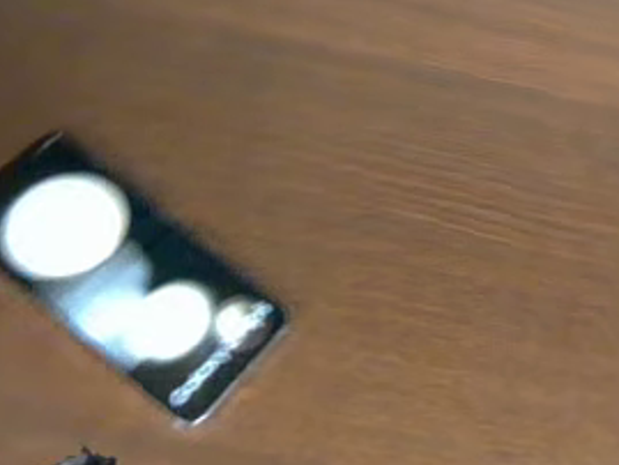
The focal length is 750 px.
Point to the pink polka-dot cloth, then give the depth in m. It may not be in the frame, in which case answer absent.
absent
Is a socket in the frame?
no
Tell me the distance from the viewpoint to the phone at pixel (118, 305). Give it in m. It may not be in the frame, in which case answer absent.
0.379 meters
